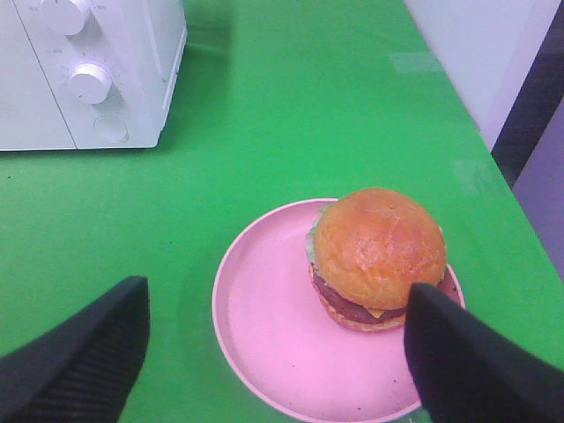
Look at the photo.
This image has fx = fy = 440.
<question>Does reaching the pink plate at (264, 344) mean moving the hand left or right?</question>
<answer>left</answer>
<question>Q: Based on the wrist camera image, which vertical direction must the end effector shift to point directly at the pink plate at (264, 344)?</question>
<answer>down</answer>
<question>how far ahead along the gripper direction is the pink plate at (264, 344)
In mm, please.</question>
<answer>~193 mm</answer>
